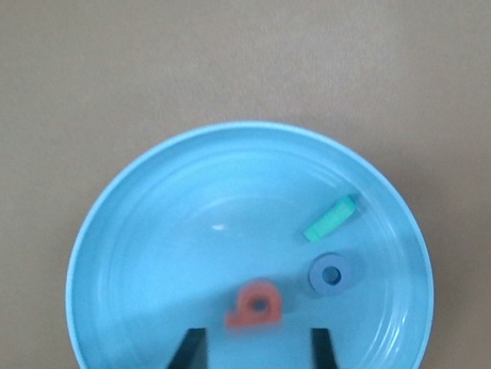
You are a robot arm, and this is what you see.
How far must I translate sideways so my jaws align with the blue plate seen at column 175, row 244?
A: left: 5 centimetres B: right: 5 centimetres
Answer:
A
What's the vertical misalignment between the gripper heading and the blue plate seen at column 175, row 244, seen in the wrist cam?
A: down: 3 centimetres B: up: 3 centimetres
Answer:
B
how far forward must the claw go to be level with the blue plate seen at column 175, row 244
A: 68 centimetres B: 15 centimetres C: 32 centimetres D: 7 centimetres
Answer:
D
